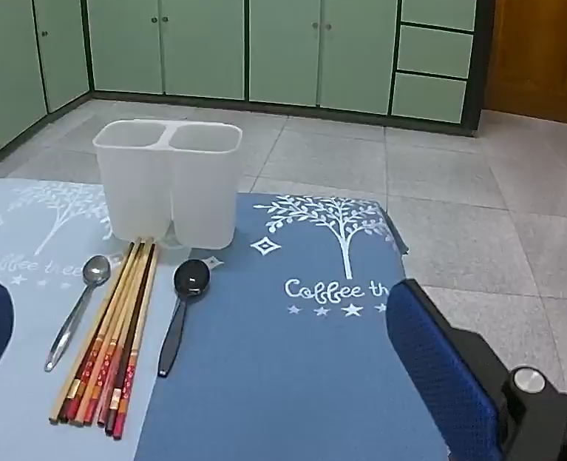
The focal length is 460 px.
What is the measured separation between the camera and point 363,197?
5.283 feet

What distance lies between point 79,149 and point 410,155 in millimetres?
1450

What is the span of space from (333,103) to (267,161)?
58.3 centimetres

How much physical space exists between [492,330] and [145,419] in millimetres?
1029

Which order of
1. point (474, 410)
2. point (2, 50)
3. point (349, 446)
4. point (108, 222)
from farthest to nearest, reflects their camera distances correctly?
point (2, 50), point (108, 222), point (349, 446), point (474, 410)

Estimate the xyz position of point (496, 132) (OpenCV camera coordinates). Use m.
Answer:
(1.171, -0.478, 2.225)

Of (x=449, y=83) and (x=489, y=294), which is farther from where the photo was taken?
(x=449, y=83)

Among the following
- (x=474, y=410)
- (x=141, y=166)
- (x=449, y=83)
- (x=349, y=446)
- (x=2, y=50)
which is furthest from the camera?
(x=449, y=83)

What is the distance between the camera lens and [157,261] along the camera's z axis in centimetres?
46.5

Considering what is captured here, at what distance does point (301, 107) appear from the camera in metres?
2.21

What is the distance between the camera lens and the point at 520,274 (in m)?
1.28

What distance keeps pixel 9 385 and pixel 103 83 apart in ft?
7.75

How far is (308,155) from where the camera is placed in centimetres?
187.1

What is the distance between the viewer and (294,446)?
1.009ft

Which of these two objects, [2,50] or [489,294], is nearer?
[489,294]

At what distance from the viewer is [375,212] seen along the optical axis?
0.58 metres

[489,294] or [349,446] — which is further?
[489,294]

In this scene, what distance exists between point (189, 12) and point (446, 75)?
129.5 centimetres

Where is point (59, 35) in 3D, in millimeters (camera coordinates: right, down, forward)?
(-1115, -973, 1926)

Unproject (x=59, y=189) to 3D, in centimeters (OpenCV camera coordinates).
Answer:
(-30.6, -5.0, 56.7)

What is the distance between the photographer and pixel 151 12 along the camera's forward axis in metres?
2.04

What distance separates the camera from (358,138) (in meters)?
2.04

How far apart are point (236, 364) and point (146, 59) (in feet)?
7.21
